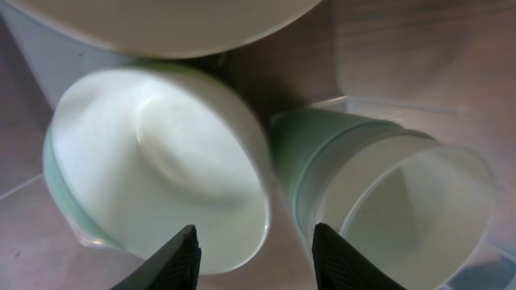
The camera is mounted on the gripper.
Is the right half of the image free of the cup at x=403, y=202?
A) no
B) yes
=> A) no
Starting from the middle of the photo, should the arm slide right or left to touch the cup at x=403, y=202?
A) right
B) left
=> A) right
Which way must the camera pan, left or right, for the nested bowl at x=154, y=153 to leave the frame without ever passing the middle?
A) left
B) right
=> B) right
